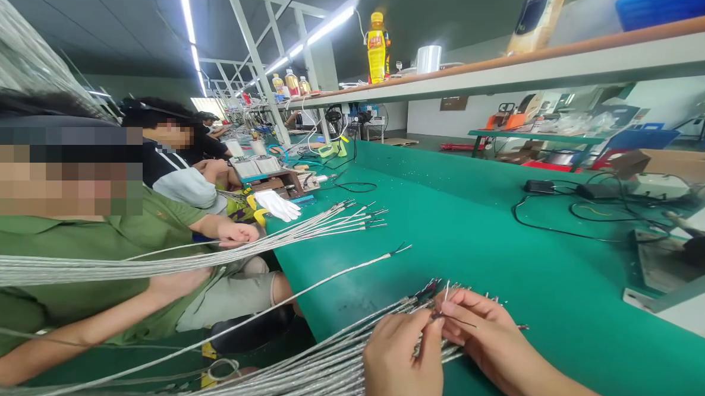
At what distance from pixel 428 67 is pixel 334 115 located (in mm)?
1827

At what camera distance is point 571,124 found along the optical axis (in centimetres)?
155.7

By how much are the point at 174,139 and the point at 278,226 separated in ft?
2.61

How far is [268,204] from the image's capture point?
1.915ft

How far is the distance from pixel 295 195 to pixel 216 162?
2.444ft

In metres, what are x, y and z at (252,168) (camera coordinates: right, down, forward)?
(-0.281, -0.116, 0.590)

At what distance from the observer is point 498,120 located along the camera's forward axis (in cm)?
192.6

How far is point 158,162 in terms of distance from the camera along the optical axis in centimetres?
87.5

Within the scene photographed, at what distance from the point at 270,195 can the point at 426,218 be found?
470 mm

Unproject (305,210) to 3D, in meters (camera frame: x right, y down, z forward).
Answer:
(-0.144, 0.051, 0.632)

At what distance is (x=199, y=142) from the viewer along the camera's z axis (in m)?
1.19

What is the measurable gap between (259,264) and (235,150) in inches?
25.34

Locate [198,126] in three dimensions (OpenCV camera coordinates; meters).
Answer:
(-0.777, -0.491, 1.094)

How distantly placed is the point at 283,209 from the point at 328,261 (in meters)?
0.28

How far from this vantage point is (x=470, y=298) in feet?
0.72

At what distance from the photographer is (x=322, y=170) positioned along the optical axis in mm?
1041

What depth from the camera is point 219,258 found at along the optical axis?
42.4cm

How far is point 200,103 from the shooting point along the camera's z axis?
663.8cm
